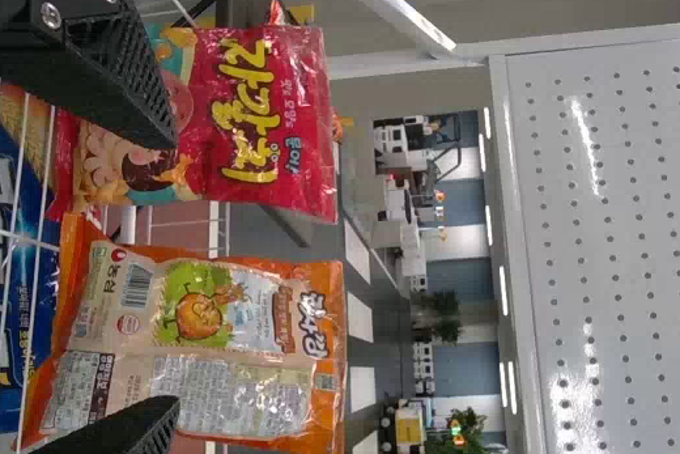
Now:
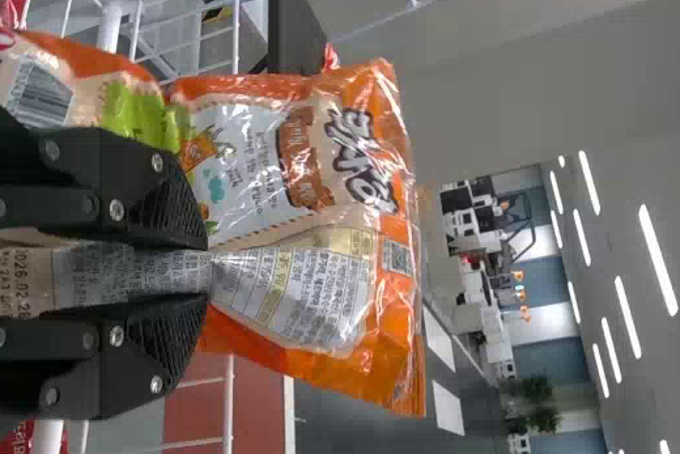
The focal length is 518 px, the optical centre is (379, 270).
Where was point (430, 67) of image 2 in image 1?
[371, 12]
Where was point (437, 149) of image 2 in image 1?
[370, 87]
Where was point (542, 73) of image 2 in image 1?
[473, 32]
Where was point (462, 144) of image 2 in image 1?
[394, 85]
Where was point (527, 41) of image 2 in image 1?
[463, 1]
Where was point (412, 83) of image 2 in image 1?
[352, 24]
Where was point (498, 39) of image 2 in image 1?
out of view
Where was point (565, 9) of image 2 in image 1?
out of view
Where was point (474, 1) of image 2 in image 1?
out of view
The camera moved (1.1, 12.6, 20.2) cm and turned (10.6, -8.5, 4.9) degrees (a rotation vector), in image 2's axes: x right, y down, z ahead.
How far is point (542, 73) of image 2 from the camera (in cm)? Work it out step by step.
Match in image 1: (473, 32)
Lens distortion: small
With the camera's turn undone = (473, 32) rotated by (-10.6, 8.5, -4.9) degrees = (530, 124)
Disparity in y = 124 - 73 = 51 px
Pixels from centre = 124 - 270 = -146 px
Depth = (focal length · move down - pixels from centre · move ahead) / disparity = (518 · 12.6 - (-146) · 20.2) / 51 = (6526.8 - (-2949.2)) / 51 = 9476 / 51 = 185.8 cm
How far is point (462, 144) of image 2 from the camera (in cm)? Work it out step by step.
Match in image 1: (394, 85)
Lens distortion: small
With the camera's turn undone = (394, 85) rotated by (-10.6, 8.5, -4.9) degrees = (458, 182)
Disparity in y = 182 - 144 = 38 px
Pixels from centre = 182 - 270 = -88 px
Depth = (focal length · move down - pixels from centre · move ahead) / disparity = (518 · 12.6 - (-88) · 20.2) / 38 = (6526.8 - (-1777.6)) / 38 = 8304.4 / 38 = 218.5 cm
